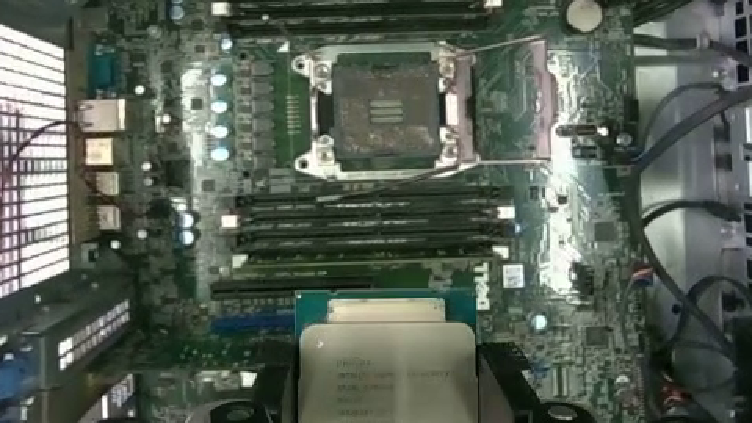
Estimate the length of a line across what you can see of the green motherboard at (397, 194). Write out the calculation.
Real size ≈ 29.1 cm
Edges: (98, 201), (621, 190)
Size in pixels = sqrt((621 - 98)^2 + (201 - 190)^2) = 523 px
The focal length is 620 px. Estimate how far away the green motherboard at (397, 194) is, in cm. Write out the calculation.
Depth = focal length * real size / size in pixels = 620 * 29.1 / 523 = 34.5 cm
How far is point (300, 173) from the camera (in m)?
0.350
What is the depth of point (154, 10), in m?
0.354
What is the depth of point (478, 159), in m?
0.351
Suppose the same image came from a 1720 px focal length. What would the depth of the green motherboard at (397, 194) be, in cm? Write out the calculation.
Depth = focal length * real size / size in pixels = 1720 * 29.1 / 523 = 95.7 cm
